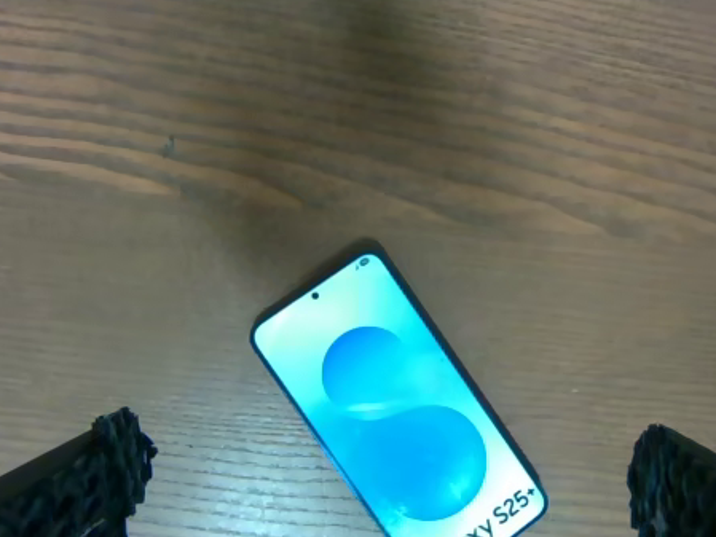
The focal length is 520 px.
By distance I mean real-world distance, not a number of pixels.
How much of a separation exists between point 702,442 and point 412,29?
10.54 inches

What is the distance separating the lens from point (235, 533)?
246 millimetres

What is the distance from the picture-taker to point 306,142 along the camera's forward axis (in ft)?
0.858

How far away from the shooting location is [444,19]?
27.1 centimetres

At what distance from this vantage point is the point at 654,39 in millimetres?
279

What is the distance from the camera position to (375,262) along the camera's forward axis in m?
0.248

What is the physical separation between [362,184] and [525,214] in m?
0.086

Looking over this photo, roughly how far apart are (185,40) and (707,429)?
337 mm

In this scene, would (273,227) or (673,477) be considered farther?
(273,227)

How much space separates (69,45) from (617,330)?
310 millimetres

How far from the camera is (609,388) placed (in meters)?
0.262

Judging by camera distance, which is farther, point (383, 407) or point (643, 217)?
point (643, 217)

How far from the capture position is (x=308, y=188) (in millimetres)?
260

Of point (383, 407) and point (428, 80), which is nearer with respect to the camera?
point (383, 407)

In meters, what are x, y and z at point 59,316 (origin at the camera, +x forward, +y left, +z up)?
(0.248, 0.138, -0.022)

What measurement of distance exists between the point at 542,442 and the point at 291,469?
0.416 ft

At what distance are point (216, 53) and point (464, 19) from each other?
130 mm

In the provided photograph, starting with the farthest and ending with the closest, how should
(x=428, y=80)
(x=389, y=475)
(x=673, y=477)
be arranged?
(x=428, y=80), (x=389, y=475), (x=673, y=477)

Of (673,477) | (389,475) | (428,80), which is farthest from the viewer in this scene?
(428,80)

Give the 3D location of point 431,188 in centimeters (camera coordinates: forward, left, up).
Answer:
(26.4, -3.8, 4.1)

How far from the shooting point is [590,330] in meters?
0.264

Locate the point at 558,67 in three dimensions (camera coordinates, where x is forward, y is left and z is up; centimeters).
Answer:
(27.4, -10.9, 10.9)

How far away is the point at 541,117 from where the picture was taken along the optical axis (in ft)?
0.888
